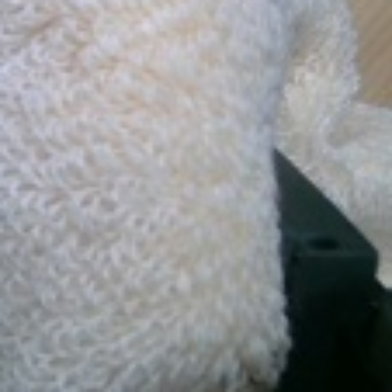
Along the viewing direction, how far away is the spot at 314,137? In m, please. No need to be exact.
The depth is 0.12 m.
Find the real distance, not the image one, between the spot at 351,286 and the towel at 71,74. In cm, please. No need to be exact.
Somewhere around 3 cm.
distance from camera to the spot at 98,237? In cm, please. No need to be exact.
7 cm.
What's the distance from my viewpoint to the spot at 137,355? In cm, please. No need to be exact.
I'd say 7 cm.
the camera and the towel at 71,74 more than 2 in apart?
Yes.
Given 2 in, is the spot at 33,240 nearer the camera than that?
No.
